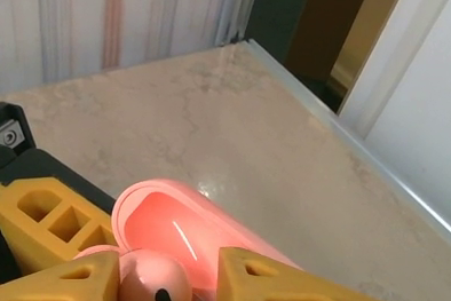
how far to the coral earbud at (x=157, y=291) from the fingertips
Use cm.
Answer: 0.8 cm
